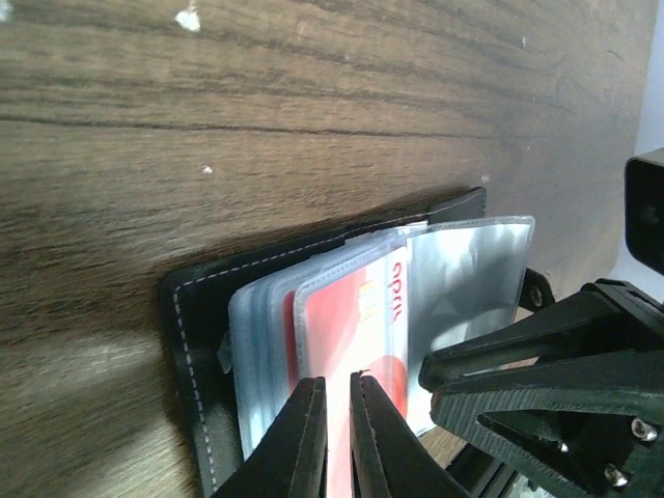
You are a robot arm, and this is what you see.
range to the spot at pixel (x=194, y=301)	9 cm
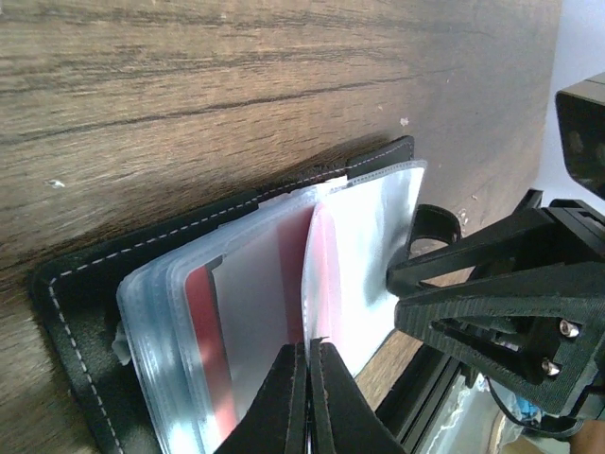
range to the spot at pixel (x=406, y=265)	18 cm
